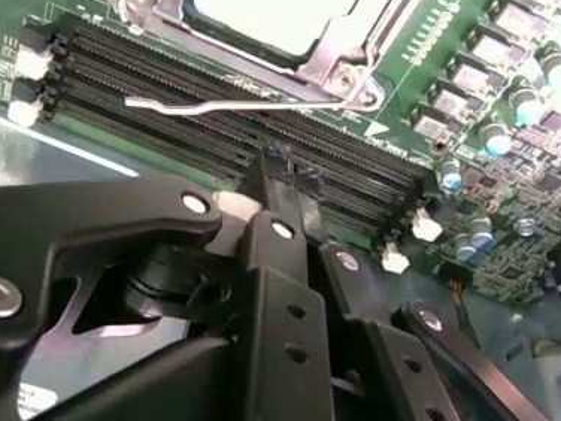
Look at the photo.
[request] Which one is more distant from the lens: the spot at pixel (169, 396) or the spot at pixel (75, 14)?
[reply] The spot at pixel (75, 14).
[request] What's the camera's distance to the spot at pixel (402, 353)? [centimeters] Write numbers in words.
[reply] Ten centimetres.
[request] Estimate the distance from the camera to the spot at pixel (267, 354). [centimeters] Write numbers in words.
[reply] Eight centimetres.
